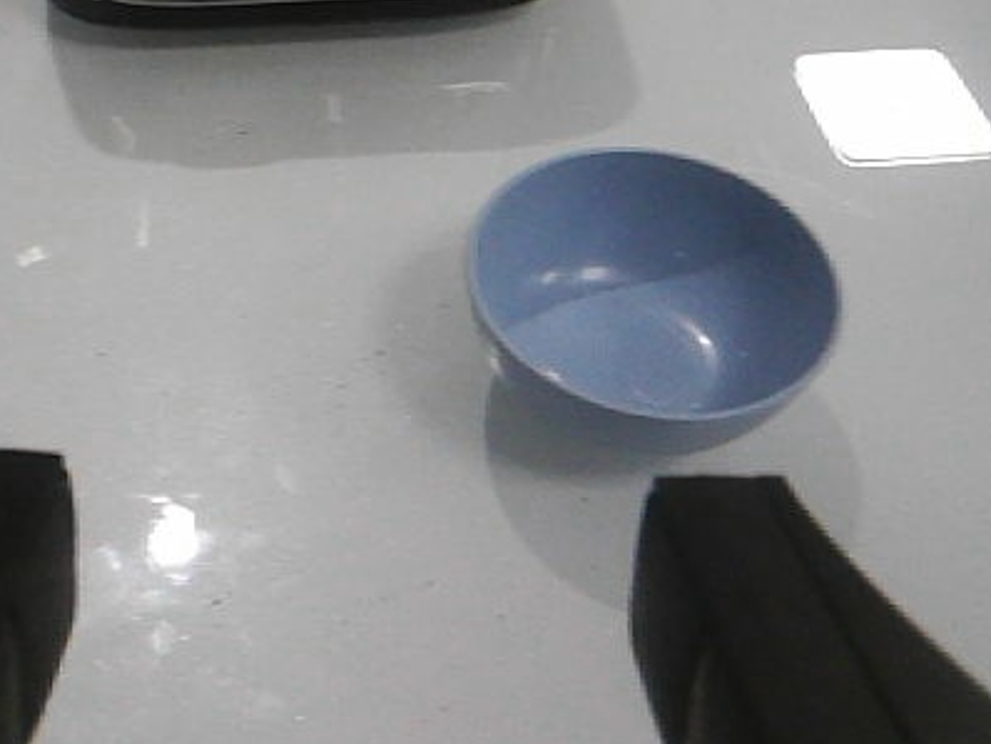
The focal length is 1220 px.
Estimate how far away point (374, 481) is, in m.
0.443
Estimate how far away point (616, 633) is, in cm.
40.5
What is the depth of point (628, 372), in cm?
47.9
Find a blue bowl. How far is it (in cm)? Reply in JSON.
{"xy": [651, 294], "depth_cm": 49.9}
